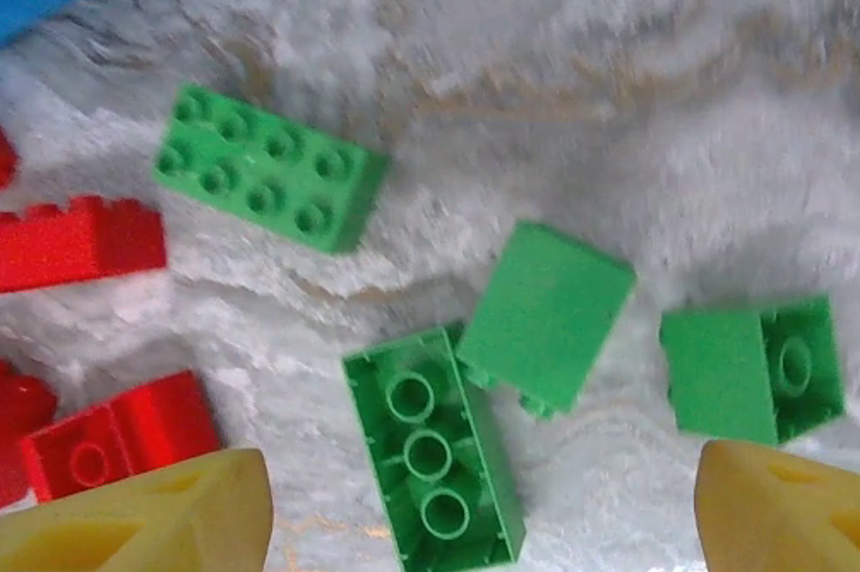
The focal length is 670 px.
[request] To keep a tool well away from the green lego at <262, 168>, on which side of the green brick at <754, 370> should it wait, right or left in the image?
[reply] right
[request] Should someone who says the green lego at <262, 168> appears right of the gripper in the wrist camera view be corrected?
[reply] yes
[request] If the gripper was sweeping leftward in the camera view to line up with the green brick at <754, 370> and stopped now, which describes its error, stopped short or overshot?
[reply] overshot
